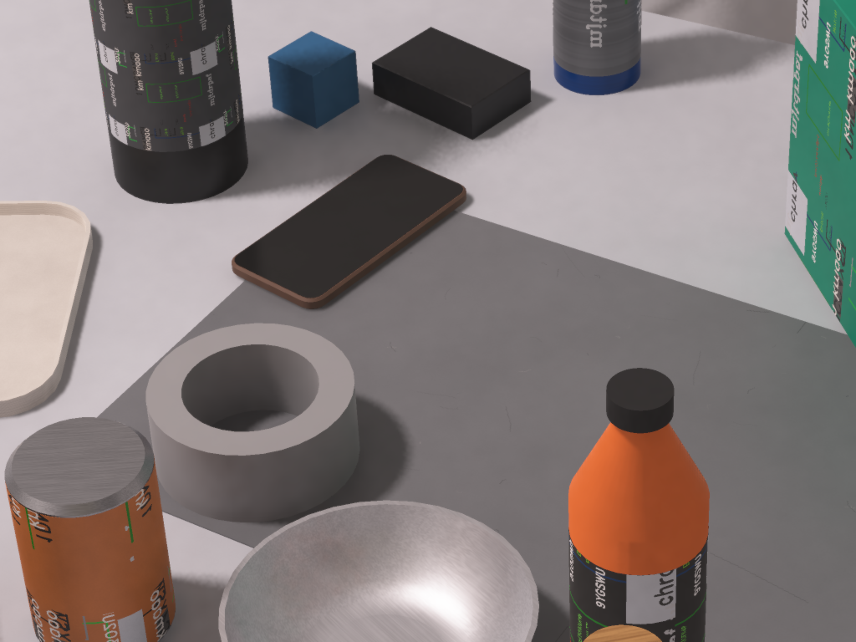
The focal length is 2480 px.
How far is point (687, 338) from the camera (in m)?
1.46
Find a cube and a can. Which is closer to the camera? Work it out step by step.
Cube: at (313, 79), depth ≈ 163.1 cm
Can: at (91, 533), depth ≈ 120.8 cm
Comparison: 120.8 < 163.1
Closer to the camera: can
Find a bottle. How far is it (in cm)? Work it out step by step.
Position in the image: (639, 521)
Edge pixels: (568, 504), (708, 504)
Apparent size = 708 − 568 = 140 px
Physical size ≈ 6.3 cm
Depth = focal length × physical size ÷ apparent size = 2480 × 6.3 ÷ 140 = 111.6 cm
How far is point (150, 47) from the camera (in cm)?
152.1
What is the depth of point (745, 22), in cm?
312.7
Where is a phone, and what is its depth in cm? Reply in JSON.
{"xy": [349, 231], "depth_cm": 154.4}
